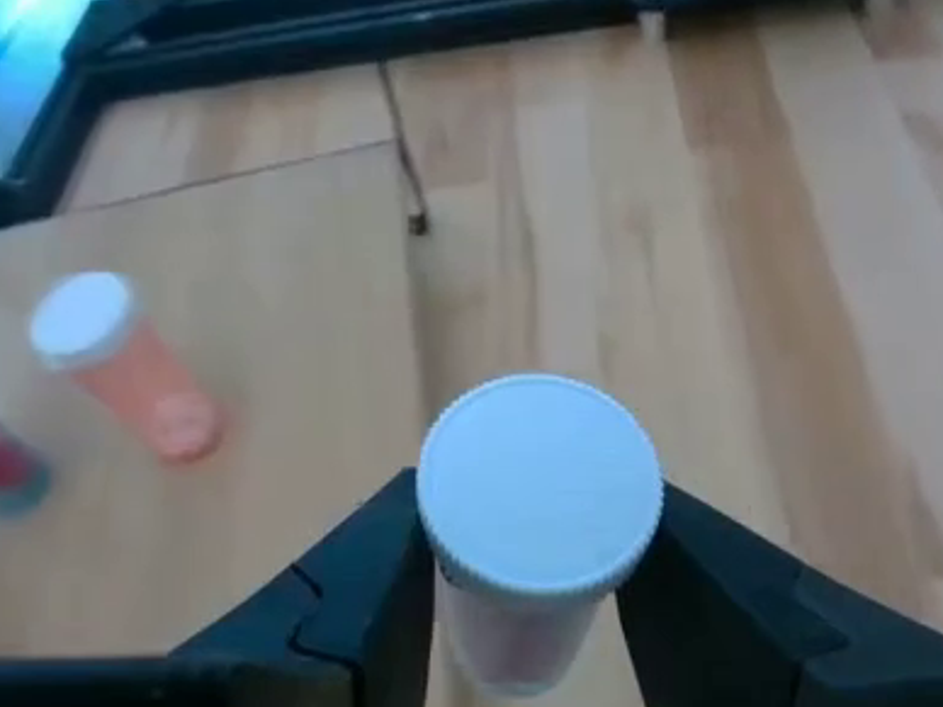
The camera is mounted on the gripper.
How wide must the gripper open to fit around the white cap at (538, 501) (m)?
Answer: That'd be about 0.026 m.
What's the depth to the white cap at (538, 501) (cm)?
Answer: 8.4 cm.
